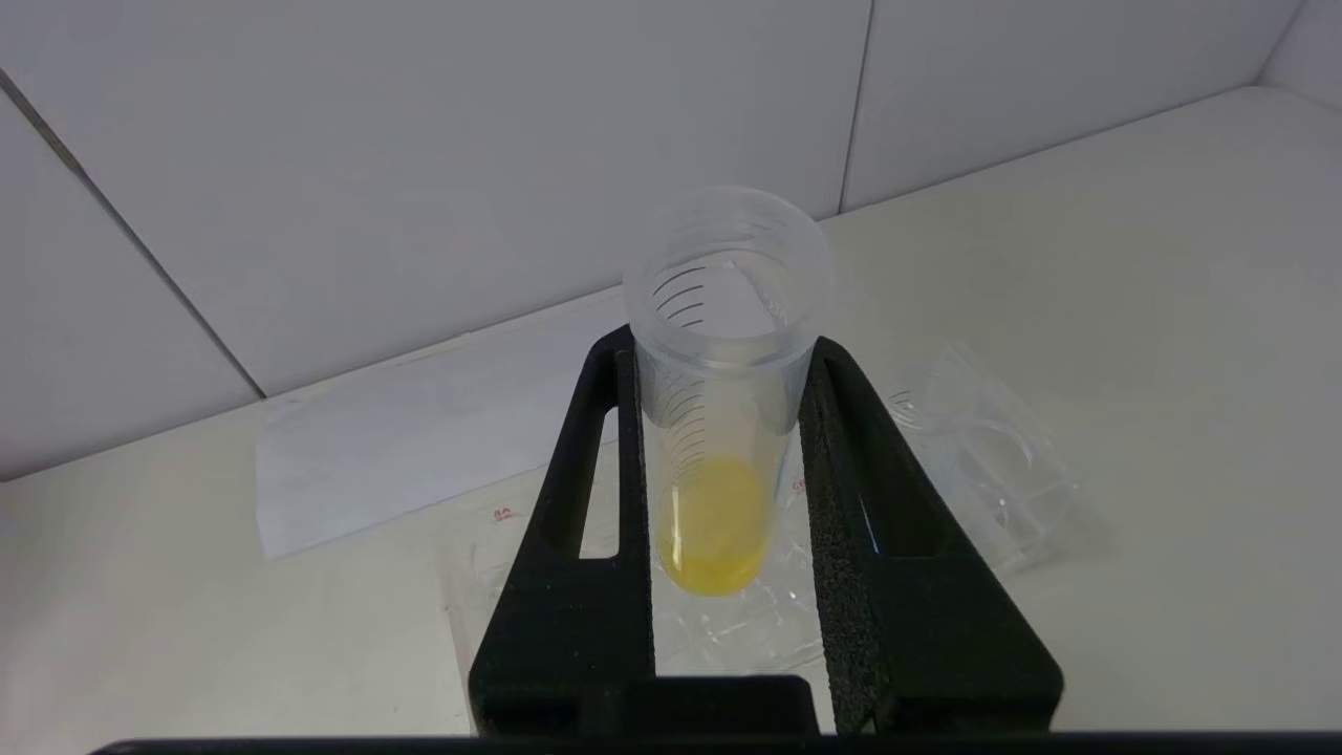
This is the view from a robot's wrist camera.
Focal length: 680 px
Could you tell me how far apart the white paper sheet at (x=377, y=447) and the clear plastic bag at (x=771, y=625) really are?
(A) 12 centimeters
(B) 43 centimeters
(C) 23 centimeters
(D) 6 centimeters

(C) 23 centimeters

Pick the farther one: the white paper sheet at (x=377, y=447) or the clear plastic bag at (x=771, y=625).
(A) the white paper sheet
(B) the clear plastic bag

(A) the white paper sheet

